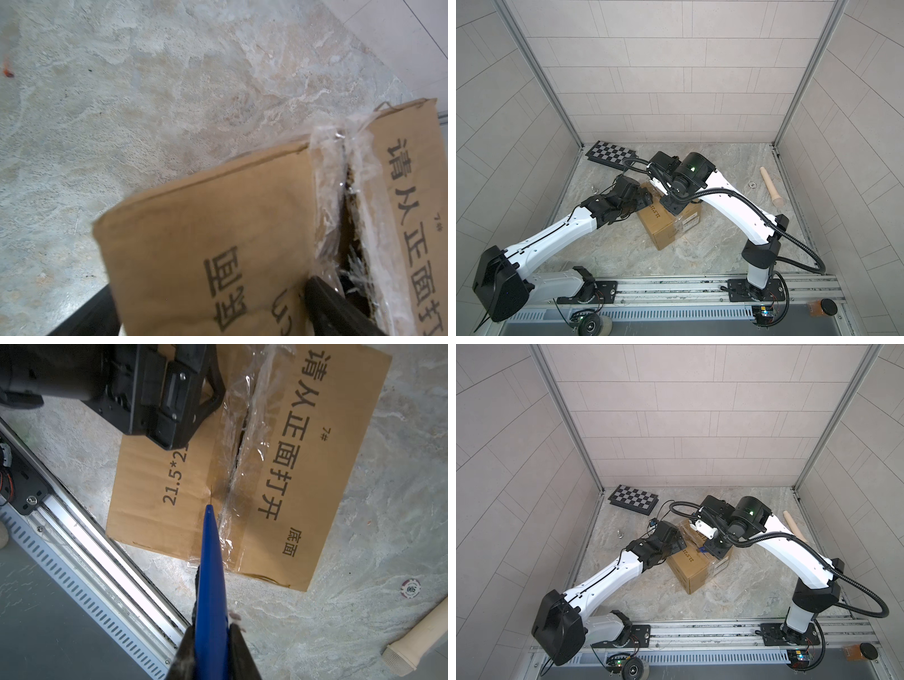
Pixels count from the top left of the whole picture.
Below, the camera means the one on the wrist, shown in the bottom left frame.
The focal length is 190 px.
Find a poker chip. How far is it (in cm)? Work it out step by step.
Position in the image: (410, 587)
Opposite edges: (400, 591), (420, 585)
Size in the image = sqrt((420 - 400)^2 + (591 - 585)^2) = 21 px
Real size: about 4.2 cm
Depth = focal length * real size / size in the image = 190 * 4.2 / 21 = 38.0 cm
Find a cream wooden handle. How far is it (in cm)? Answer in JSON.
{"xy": [431, 632], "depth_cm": 38.6}
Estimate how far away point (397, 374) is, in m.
0.332
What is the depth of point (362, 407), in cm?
16.9
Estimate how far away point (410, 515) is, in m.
0.376
